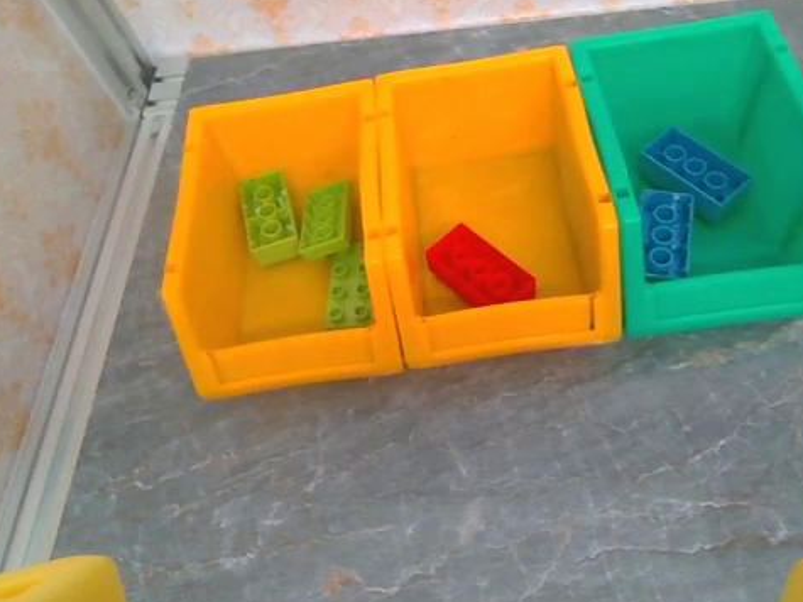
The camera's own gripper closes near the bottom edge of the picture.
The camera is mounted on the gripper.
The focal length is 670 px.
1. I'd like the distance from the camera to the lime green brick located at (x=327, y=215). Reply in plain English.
Maybe 17.2 inches.
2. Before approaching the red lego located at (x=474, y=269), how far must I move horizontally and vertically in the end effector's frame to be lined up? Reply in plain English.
You'd move 0.5 inches to the right and 2.5 inches down.
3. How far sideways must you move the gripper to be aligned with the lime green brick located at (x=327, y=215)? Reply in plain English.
Best guess: 3.2 inches to the left.
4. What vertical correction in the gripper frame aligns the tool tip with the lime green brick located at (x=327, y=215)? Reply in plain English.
Move the gripper 1.7 inches down.
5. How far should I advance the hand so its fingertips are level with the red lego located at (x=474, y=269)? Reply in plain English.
About 12.2 inches.
